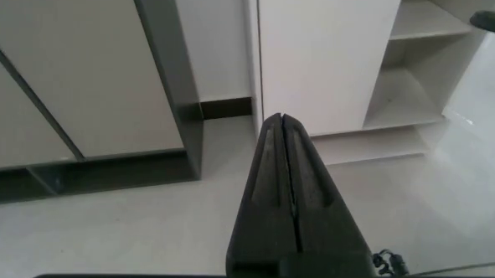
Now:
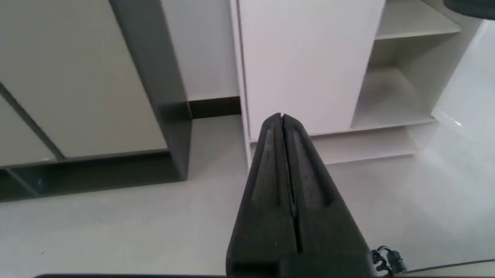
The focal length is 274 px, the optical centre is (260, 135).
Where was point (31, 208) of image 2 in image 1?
[49, 206]
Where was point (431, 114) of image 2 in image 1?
[442, 113]
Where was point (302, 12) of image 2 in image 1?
[319, 14]
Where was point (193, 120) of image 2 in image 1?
[205, 121]
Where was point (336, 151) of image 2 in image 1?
[347, 151]
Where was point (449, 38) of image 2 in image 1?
[458, 39]
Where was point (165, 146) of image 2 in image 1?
[181, 146]
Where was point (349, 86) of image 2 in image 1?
[362, 86]
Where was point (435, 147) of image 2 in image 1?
[446, 147]
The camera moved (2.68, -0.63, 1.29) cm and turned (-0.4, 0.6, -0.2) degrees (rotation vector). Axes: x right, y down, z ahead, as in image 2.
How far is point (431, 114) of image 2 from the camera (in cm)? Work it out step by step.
Same point in image 1: (442, 113)
Lens distortion: small
Corrected for the turn = (442, 113) rotated by (0.4, -0.6, 0.2) degrees = (438, 112)
Parallax in x = 438 - 431 = 7 px, too small to triangulate
Depth by eye ~ 69.0 cm
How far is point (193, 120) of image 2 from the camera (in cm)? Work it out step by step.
Same point in image 1: (205, 121)
Lens distortion: small
Corrected for the turn = (205, 121) rotated by (0.4, -0.6, 0.2) degrees = (202, 119)
Parallax in x = 202 - 193 = 9 px, too small to triangulate
Depth by eye ~ 90.1 cm
